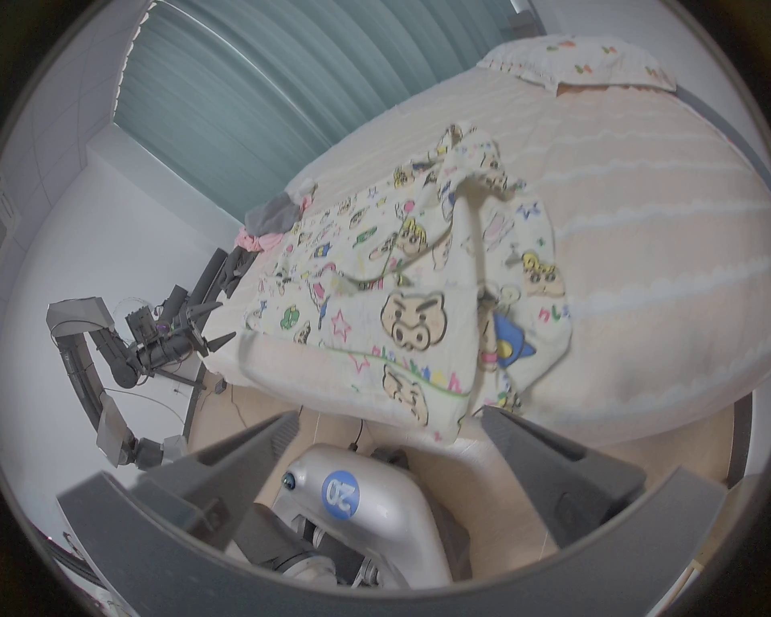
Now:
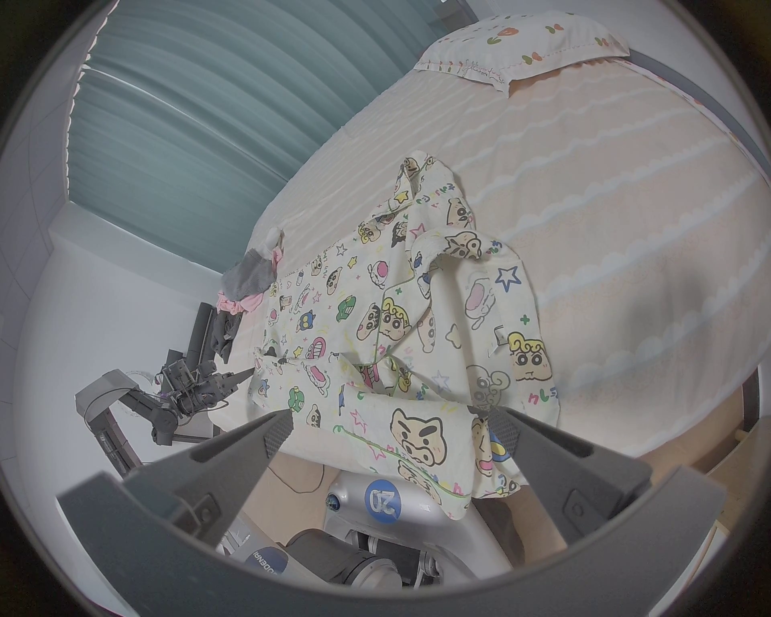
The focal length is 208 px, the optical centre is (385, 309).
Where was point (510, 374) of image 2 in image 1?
[521, 287]
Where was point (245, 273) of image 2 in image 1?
[271, 211]
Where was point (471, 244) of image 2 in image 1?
[498, 179]
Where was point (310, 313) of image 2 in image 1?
[326, 245]
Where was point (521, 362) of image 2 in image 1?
[533, 280]
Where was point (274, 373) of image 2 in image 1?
[275, 295]
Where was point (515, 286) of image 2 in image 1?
[535, 216]
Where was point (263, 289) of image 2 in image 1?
[285, 230]
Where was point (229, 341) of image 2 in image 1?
[237, 278]
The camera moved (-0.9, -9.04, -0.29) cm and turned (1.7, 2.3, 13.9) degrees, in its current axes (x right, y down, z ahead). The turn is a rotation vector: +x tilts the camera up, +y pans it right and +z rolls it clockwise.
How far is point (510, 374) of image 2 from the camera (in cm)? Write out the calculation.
Same point in image 1: (521, 287)
Lens distortion: too large to triangulate
Estimated depth ~ 15.3 cm
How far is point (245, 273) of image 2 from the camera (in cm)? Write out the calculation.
Same point in image 1: (271, 211)
Lens distortion: too large to triangulate
Estimated depth ~ 60.9 cm
